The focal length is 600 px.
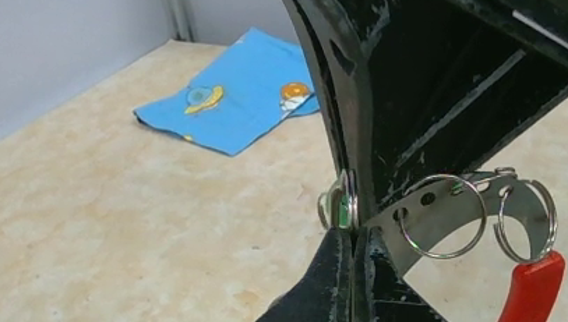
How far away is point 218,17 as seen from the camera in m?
0.972

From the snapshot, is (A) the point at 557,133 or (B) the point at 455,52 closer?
(B) the point at 455,52

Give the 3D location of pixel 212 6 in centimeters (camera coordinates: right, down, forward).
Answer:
(-10.8, -24.2, 96.6)

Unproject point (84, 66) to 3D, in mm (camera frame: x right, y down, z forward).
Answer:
(-272, -131, 873)

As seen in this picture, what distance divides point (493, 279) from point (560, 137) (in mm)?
220

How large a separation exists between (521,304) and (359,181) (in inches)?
2.45

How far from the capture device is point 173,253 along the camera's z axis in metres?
0.521

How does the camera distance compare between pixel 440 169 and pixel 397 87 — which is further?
pixel 440 169

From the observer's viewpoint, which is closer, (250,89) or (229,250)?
(229,250)

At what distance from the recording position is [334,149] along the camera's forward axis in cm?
16.8

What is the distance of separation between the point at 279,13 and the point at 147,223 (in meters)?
0.454

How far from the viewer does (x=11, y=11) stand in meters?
0.768

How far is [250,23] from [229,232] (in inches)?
19.38

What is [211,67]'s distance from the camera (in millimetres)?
772

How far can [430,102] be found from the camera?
5.85 inches

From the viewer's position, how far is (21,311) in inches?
19.22

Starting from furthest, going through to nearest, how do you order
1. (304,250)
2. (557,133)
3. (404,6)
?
(557,133) > (304,250) > (404,6)

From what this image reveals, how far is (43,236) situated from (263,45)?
1.183 feet

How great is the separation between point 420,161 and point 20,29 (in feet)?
2.413

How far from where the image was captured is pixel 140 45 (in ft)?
3.126

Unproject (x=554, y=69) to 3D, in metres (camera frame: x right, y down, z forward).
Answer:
(0.067, -0.023, 0.143)

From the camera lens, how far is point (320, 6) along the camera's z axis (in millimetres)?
110

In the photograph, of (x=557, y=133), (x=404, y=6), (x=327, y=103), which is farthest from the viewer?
(x=557, y=133)
